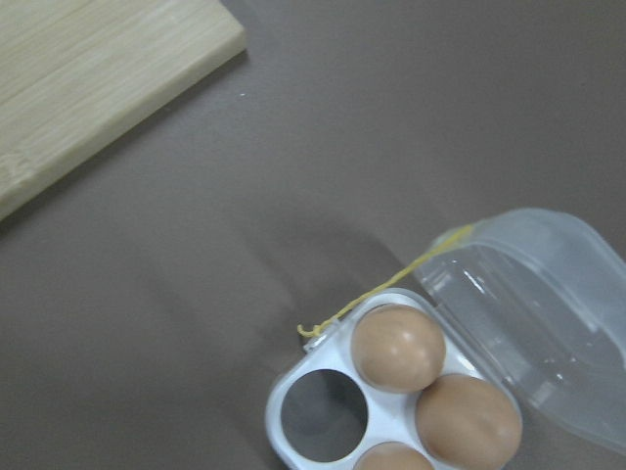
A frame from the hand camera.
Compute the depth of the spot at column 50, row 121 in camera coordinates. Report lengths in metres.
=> Depth: 0.235 metres.
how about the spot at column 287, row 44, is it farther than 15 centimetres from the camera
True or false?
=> True.
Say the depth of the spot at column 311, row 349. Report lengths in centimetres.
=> About 22.2 centimetres.
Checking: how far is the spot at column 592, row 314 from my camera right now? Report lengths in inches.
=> Maybe 5.3 inches.
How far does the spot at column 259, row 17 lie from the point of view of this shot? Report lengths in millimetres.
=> Roughly 284 millimetres from the viewpoint.
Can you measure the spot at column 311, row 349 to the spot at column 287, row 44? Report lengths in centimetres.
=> Approximately 18.6 centimetres.
